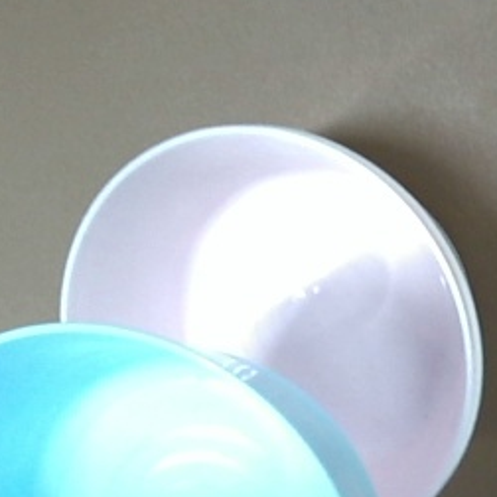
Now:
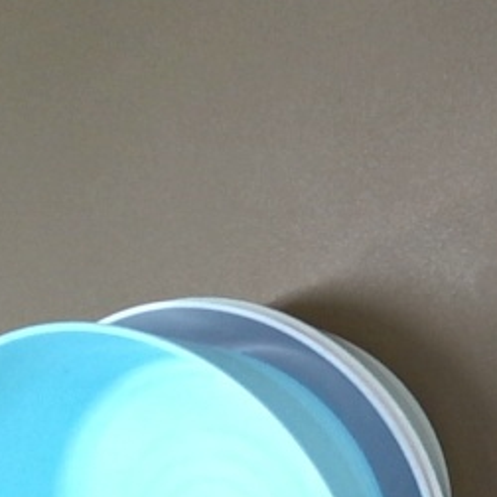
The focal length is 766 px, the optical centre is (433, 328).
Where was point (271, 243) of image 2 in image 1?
[278, 87]
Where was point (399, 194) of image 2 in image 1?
[396, 27]
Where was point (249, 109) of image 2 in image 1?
out of view
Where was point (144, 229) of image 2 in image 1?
[155, 85]
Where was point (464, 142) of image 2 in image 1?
out of view
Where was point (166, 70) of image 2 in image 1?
out of view
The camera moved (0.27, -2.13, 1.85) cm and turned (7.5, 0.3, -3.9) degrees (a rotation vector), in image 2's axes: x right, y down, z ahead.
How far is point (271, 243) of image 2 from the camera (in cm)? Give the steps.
In image 1: (278, 87)
Lens distortion: small
With the camera's turn undone = (278, 87) rotated by (-7.5, -0.3, 3.9) degrees = (292, 183)
Disparity in y = 183 − 243 = -60 px
Pixels from centre = 183 − 328 = -145 px
Depth = (focal length × move down − pixels from centre × move ahead) / disparity = (766 × (-2.13) − (-145) × 1.85) / (-60) = (-1631.58 − (-268.25)) / (-60) = -1363.33 / (-60) = 22.7 cm
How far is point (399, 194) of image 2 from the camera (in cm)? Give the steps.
In image 1: (396, 27)
Lens distortion: small
With the camera's turn undone = (396, 27) rotated by (-7.5, -0.3, 3.9) degrees = (410, 136)
Disparity in y = 136 − 194 = -58 px
Pixels from centre = 136 − 328 = -192 px
Depth = (focal length × move down − pixels from centre × move ahead) / disparity = (766 × (-2.13) − (-192) × 1.85) / (-58) = (-1631.58 − (-355.2)) / (-58) = -1276.38 / (-58) = 22.0 cm
